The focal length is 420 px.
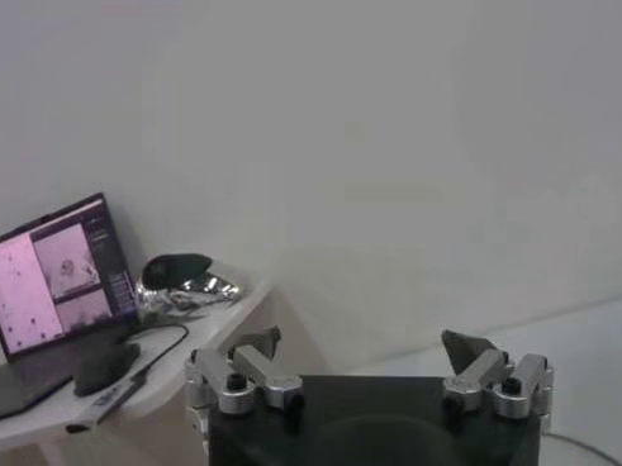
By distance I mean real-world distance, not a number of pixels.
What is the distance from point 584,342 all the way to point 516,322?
0.119 metres

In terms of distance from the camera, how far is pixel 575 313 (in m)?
0.618

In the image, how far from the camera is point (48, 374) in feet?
2.256

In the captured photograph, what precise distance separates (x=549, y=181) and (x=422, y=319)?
0.301 metres

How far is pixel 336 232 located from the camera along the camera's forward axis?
71.1 centimetres

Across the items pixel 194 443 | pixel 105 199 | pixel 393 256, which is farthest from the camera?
pixel 194 443

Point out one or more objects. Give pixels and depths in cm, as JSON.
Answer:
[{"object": "laptop", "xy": [47, 274], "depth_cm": 86.5}]

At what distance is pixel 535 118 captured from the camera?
58.7cm

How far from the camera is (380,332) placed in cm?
73.2

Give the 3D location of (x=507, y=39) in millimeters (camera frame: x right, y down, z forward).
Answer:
(282, -277, 573)

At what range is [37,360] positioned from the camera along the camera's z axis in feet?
2.666

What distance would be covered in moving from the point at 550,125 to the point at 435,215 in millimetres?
214

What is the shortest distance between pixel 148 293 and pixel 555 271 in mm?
671

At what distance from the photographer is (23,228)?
2.866ft

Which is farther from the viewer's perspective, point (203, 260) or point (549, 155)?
point (203, 260)

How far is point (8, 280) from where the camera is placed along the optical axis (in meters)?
0.898

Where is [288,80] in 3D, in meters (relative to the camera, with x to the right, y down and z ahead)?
(-0.035, -0.245, 0.674)

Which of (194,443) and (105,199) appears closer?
(105,199)
